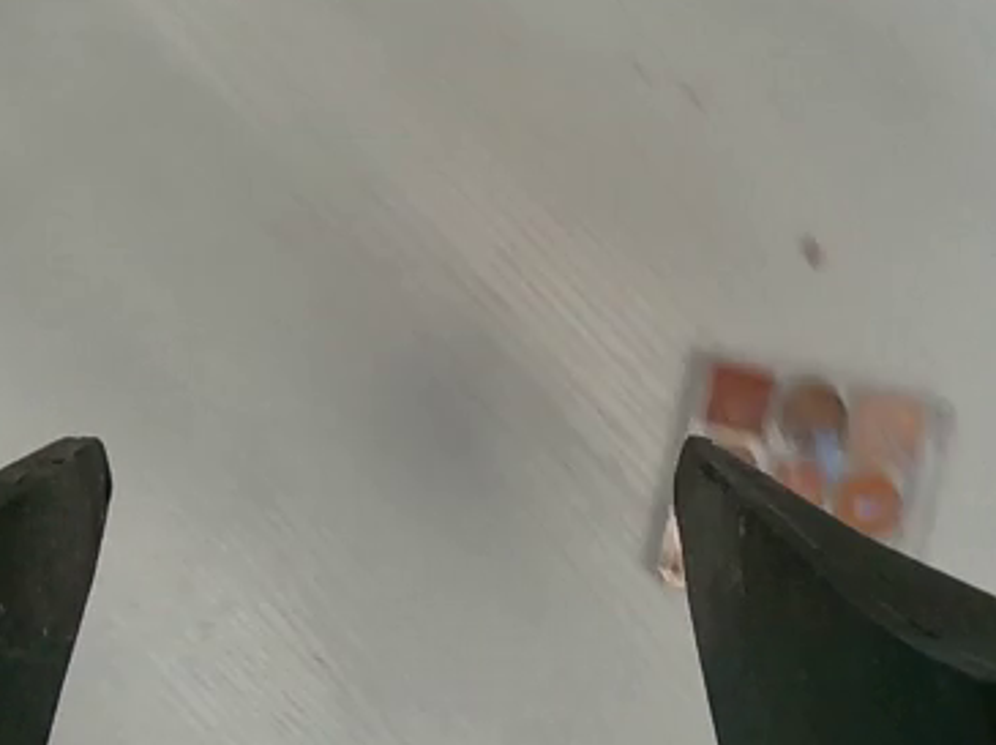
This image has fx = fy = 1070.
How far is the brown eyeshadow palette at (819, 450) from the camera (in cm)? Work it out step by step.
True size ≈ 6.9 cm
Endpoints: (691, 420), (938, 478)
Apparent size = √((938 − 691)² + (478 − 420)²) = 254 px
Distance from the camera = focal length × true size / apparent size = 1070 × 6.9 / 254 = 29.1 cm
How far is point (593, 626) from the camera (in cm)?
29.3
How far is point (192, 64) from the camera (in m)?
0.291
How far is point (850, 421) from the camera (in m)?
0.286
